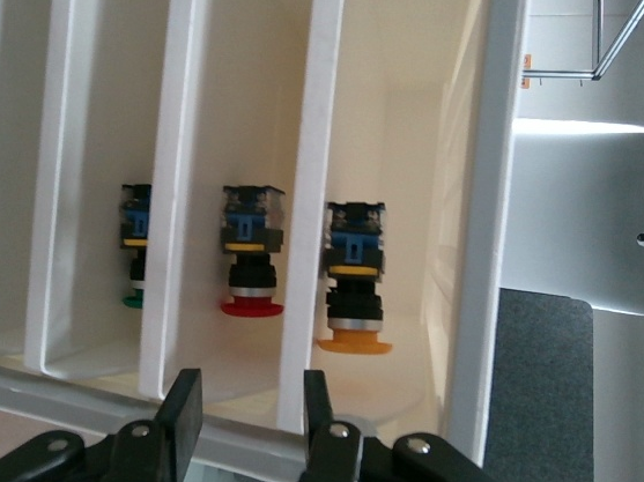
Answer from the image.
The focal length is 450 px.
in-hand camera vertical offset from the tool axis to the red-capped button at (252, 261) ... Up 1.6 in
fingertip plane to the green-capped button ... 4.6 in
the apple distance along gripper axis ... Not in this picture
